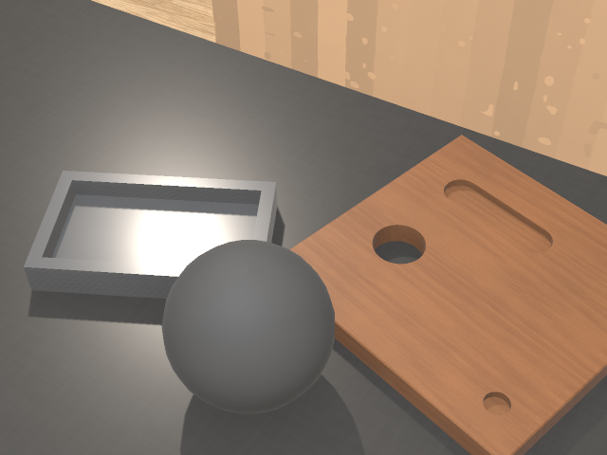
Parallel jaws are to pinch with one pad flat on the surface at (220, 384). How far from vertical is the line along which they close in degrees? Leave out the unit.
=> 77
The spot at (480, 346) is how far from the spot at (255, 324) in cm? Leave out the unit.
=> 8.9
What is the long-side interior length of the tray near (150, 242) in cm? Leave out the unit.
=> 7.8
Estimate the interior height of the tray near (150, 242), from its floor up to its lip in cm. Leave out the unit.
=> 0.8
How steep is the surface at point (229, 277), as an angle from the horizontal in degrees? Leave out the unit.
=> 10
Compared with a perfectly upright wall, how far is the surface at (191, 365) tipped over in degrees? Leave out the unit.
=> 15
